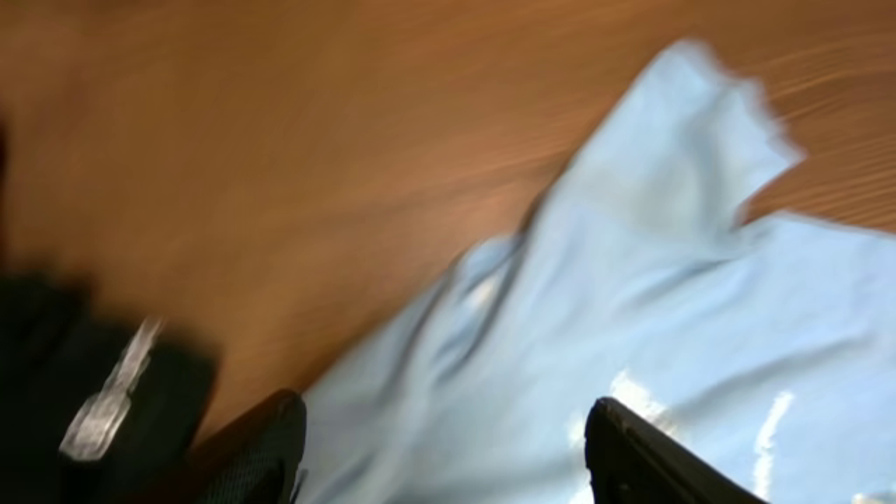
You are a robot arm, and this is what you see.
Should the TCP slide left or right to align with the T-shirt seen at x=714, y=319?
Right.

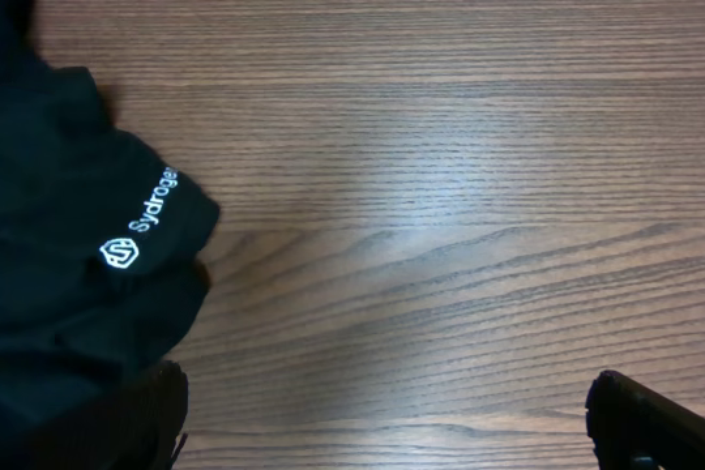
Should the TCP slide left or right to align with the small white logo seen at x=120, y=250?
Left.

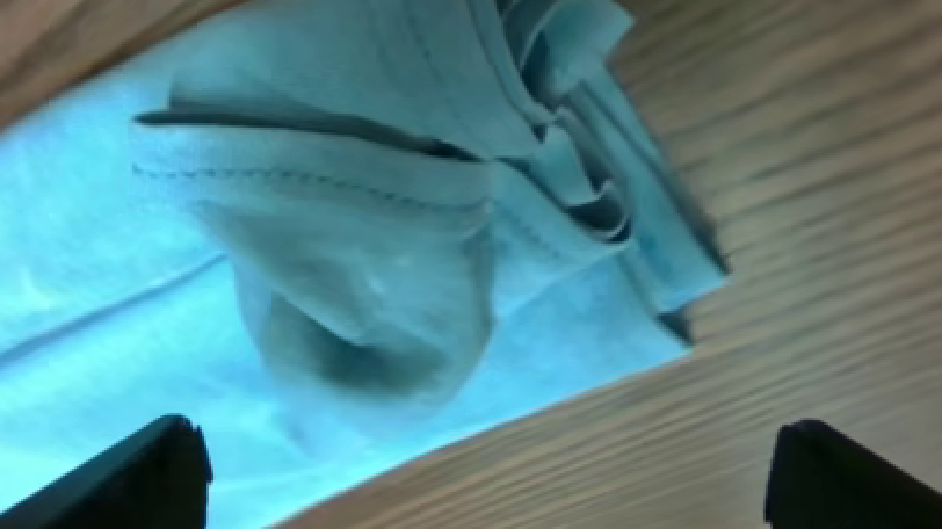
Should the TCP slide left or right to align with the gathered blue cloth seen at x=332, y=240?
Left.

